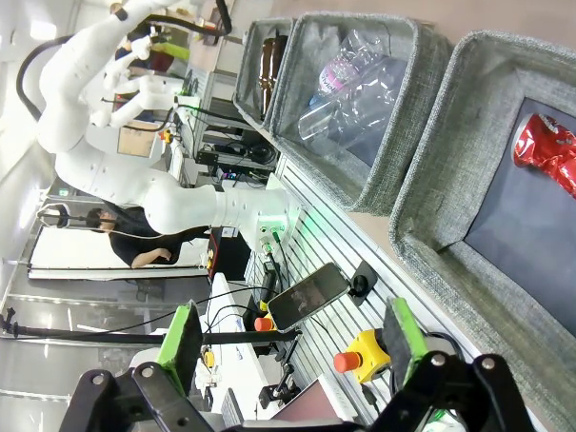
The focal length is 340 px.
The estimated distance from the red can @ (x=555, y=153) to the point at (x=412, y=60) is 15.7 cm.
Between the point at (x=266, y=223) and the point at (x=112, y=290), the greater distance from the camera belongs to the point at (x=112, y=290).
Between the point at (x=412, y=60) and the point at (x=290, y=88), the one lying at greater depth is the point at (x=290, y=88).
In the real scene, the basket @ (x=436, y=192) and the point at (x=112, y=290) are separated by 399.2 cm, point to point.
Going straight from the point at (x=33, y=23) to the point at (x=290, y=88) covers 368.5 cm.
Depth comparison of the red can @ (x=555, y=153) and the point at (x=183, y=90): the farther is the point at (x=183, y=90).
